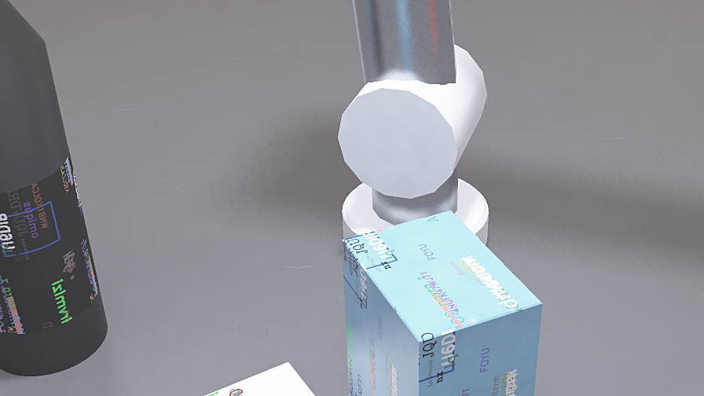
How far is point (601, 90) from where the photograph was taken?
1050mm

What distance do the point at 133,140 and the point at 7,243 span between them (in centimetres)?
37.9

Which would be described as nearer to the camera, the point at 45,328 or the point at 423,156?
the point at 45,328

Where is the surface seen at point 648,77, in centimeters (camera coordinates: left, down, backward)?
(-34.1, -13.9, -107.5)

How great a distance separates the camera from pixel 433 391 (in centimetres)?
47.4

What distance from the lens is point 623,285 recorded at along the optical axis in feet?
2.452

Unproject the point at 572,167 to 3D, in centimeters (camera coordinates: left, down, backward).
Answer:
(-21.4, -2.9, -90.7)

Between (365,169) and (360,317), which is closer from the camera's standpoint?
(360,317)

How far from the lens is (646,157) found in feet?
3.016

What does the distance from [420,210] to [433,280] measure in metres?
0.265

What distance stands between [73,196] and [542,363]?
35.2 cm

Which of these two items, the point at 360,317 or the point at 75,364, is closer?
the point at 360,317

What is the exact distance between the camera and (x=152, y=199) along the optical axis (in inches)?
34.77

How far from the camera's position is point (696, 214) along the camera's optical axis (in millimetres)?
830

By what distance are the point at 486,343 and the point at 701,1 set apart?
0.960 metres

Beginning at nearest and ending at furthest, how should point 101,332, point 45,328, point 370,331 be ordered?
point 370,331 → point 45,328 → point 101,332

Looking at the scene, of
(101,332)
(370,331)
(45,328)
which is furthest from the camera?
(101,332)

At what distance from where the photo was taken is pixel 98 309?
69.9 cm

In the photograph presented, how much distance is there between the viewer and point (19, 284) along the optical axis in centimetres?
63.7

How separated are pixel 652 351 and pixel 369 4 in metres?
0.325

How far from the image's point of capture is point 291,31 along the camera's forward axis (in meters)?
1.234

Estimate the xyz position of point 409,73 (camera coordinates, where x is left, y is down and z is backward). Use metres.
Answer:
(-0.043, -0.092, -0.695)
